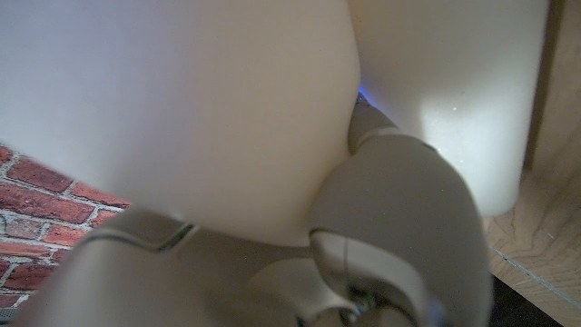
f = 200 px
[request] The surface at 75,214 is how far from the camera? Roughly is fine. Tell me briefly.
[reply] The camera is 48 centimeters from the surface at 75,214.
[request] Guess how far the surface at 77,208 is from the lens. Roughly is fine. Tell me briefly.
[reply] Approximately 48 centimeters.
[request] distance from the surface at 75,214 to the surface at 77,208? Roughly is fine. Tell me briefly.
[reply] I get 2 centimeters.
